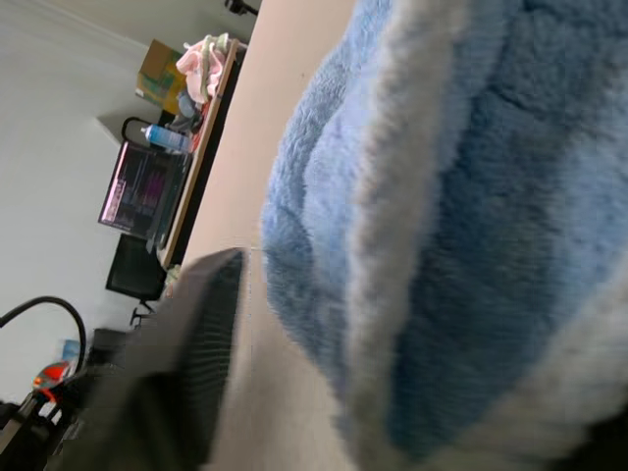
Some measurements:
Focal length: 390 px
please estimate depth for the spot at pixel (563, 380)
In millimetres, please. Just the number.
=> 68
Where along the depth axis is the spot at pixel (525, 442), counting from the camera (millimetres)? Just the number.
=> 70
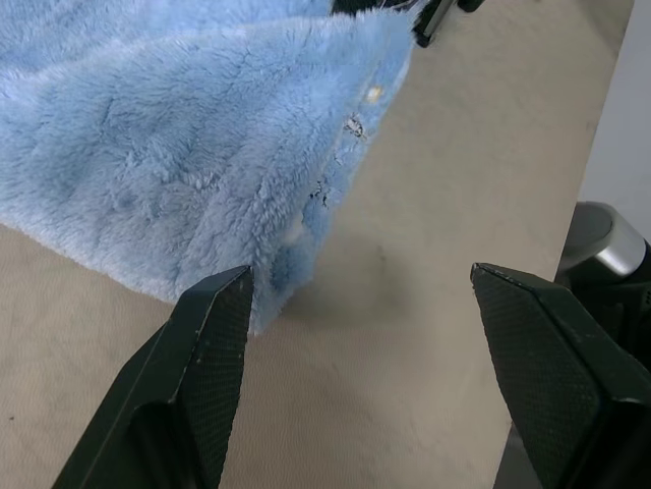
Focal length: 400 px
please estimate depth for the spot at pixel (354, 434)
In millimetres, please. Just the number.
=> 133
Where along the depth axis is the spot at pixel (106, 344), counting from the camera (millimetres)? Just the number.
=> 125
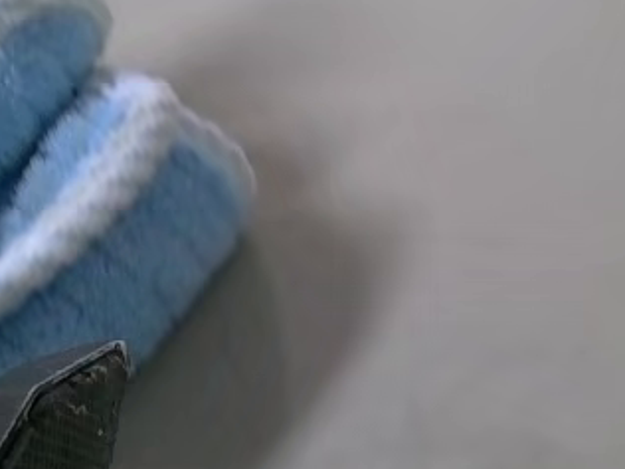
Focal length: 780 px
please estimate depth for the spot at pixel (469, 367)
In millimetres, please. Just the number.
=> 148
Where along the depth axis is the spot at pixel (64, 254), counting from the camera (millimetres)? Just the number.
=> 142
